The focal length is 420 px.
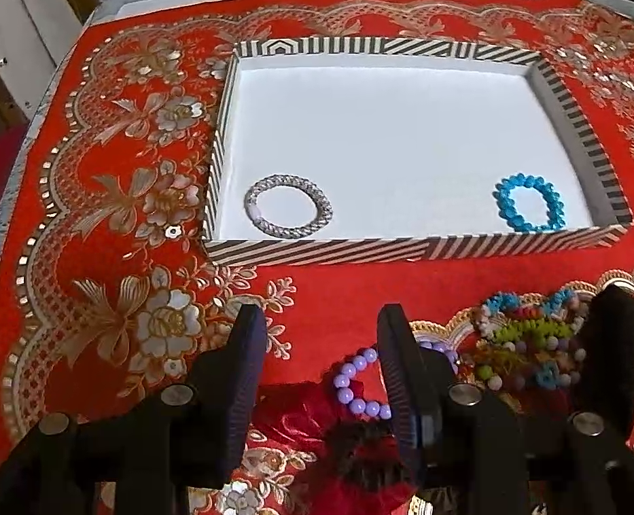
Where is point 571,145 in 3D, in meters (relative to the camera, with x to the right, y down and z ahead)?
(0.246, -0.102, 0.339)

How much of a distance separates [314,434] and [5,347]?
24.1 cm

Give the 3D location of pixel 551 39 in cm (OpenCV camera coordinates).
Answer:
(32.2, -28.8, 44.6)

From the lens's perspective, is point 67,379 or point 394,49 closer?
point 67,379

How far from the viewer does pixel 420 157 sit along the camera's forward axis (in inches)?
13.20

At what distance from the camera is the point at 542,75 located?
37.0 cm

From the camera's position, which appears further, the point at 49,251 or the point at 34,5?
the point at 34,5

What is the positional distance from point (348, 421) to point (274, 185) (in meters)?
0.183

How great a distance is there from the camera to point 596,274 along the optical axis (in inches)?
11.19

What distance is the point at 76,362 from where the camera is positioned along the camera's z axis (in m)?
0.254

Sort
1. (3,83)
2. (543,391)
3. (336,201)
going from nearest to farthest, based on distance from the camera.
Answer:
(543,391), (336,201), (3,83)

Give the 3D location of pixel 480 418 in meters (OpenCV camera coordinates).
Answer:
(0.031, 0.032, 0.073)

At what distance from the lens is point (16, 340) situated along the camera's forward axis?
25.7 cm

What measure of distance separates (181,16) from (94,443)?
1.763ft

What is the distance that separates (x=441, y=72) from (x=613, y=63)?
0.982ft

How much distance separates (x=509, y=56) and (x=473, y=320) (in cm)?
29.3

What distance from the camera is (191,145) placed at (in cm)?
34.6

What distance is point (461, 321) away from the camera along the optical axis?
27.1 cm

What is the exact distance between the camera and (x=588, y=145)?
1.035ft

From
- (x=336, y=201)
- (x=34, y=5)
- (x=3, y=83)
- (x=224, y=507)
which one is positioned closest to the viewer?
(x=224, y=507)

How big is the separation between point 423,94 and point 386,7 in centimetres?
18.8

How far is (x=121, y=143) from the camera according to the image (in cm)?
34.9

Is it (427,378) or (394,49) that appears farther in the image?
(394,49)
